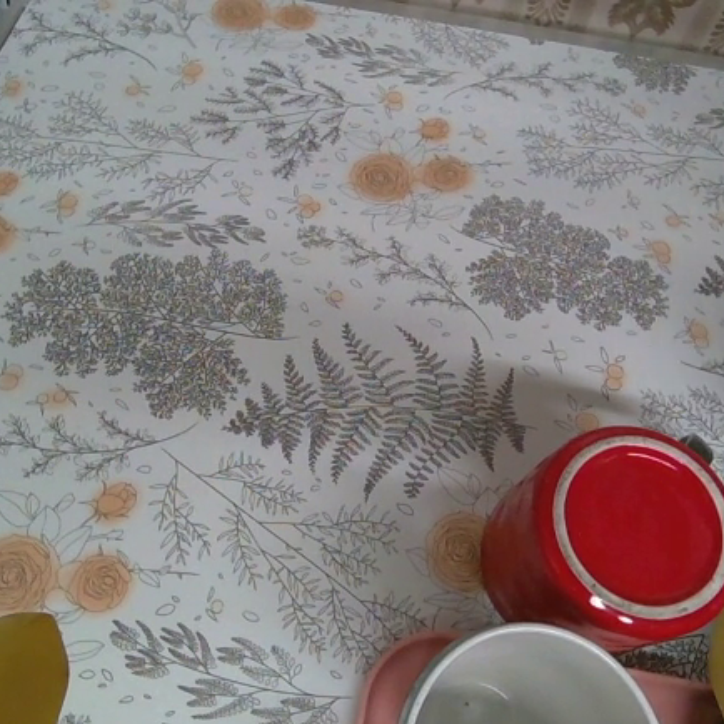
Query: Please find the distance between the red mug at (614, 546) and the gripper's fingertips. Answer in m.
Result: Close to 0.172 m.
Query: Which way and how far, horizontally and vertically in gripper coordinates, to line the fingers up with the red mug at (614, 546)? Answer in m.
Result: Go 0.087 m right and 0.081 m down.
